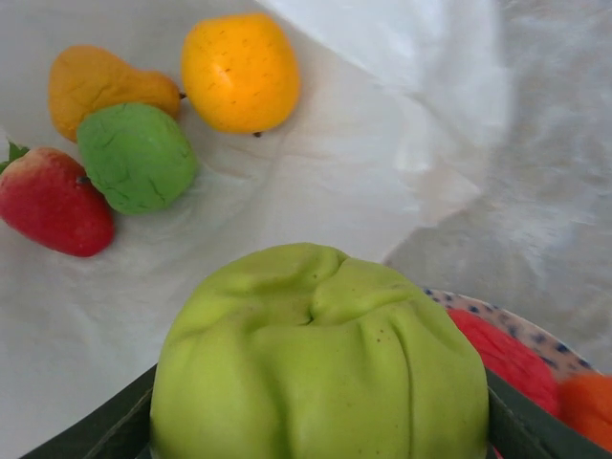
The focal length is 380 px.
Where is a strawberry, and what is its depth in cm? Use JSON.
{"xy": [50, 201], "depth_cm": 23.1}
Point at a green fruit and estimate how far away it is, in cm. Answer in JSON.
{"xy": [307, 351], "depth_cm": 6.1}
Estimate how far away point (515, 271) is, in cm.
22.1
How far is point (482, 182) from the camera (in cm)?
24.5
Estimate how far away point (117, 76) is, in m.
0.252
